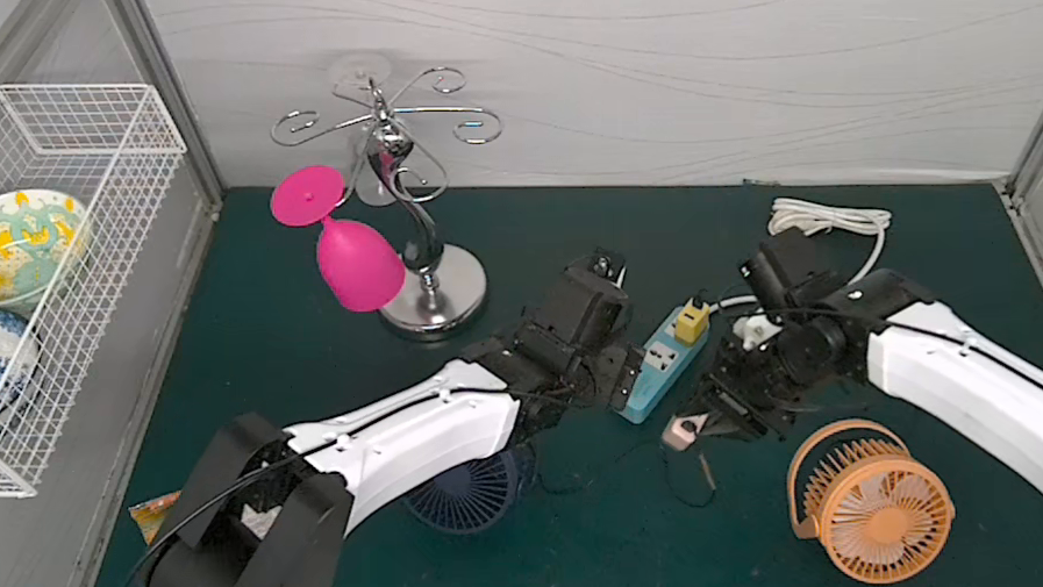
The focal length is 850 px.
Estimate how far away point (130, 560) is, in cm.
88.9
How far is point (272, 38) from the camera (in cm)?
107.1
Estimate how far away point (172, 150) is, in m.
0.808
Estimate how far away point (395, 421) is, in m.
0.555
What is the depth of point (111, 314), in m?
0.695
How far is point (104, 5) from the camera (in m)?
0.999
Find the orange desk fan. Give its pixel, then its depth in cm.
(879, 512), 82.3 cm
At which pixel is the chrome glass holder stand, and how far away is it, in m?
(443, 287), 1.119 m
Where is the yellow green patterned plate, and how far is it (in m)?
(1, 251), 0.715 m
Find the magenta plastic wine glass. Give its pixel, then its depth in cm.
(359, 267), 92.7 cm
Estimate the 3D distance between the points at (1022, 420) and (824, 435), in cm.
38.1
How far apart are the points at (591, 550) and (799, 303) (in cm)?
38.3
